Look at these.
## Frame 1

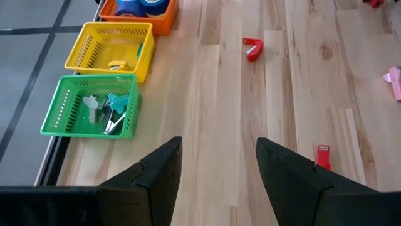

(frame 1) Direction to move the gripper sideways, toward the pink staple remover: right.
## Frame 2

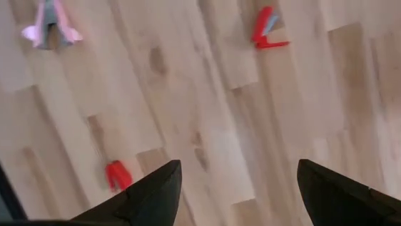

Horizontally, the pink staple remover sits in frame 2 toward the left.
